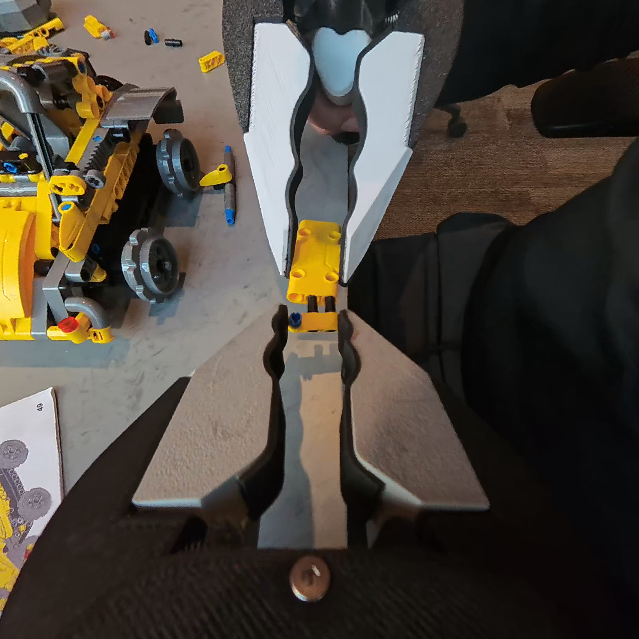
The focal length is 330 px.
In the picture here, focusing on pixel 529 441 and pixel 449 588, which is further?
pixel 529 441

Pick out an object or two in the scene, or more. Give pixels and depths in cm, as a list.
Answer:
- grey counter (217, 260): 21.1 cm

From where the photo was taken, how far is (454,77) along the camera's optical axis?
0.276 metres

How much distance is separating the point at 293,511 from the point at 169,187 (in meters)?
0.205

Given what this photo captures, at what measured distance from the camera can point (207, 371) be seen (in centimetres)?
9.5

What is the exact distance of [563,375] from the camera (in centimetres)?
19.0

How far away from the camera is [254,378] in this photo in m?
0.093

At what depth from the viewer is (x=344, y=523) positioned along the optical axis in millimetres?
139

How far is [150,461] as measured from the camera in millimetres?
68

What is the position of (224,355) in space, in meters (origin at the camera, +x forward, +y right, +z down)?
(0.102, -0.030, 0.012)

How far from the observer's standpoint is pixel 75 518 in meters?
0.057

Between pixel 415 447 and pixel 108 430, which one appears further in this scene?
pixel 108 430

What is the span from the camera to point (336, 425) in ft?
0.522

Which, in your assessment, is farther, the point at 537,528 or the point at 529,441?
the point at 529,441

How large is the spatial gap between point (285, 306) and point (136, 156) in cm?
16.3

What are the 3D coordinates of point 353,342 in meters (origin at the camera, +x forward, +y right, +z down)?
(0.109, 0.011, 0.008)

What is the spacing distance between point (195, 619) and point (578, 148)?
165.2cm

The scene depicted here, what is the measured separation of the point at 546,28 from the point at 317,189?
0.654 ft
